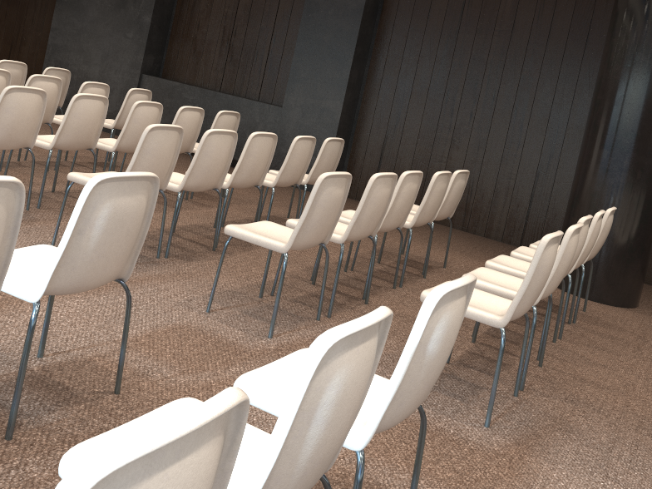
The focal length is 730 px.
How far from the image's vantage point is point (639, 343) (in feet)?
17.6

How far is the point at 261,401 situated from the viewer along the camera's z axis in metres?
2.10

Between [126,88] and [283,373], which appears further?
[126,88]

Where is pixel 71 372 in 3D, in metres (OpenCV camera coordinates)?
(-1.01, 0.50, 3.07)

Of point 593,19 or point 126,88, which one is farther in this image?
point 126,88

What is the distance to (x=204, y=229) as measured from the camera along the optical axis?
5955 millimetres

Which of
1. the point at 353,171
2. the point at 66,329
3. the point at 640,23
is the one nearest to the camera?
the point at 66,329

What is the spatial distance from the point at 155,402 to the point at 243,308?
1345 mm

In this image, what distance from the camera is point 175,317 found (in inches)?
154

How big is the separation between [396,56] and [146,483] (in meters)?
8.44

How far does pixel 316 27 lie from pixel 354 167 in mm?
1850

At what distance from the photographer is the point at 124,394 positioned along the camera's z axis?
2.99 metres

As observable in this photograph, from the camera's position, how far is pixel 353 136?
9.24 m

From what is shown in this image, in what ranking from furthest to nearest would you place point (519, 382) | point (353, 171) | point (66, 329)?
point (353, 171), point (519, 382), point (66, 329)

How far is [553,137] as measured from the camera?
8109mm

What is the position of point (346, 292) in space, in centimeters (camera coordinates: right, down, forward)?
(14, 32, 505)

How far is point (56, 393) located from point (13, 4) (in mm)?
10853

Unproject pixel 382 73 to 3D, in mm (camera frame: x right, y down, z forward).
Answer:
(715, -2139, 8971)

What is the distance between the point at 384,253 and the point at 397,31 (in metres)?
3.57

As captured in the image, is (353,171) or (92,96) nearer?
(92,96)

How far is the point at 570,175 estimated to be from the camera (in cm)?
808

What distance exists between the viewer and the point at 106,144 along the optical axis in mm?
6211

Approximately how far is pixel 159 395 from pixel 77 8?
9.20 m
